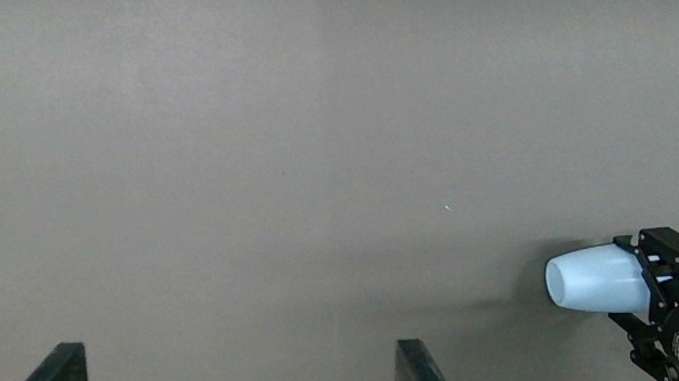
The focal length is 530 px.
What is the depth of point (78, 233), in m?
0.60
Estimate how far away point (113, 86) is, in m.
0.58
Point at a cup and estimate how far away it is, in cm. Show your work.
Position in the image: (592, 279)
Endpoints: (596, 312), (599, 245)
Span in pixels = sqrt((599 - 596)**2 + (312 - 245)**2) = 67 px
Physical span ~ 7.0 cm
Distance from the camera = focal length * physical span / span in pixels = 530 * 7.0 / 67 = 55.4 cm
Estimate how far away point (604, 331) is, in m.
0.62
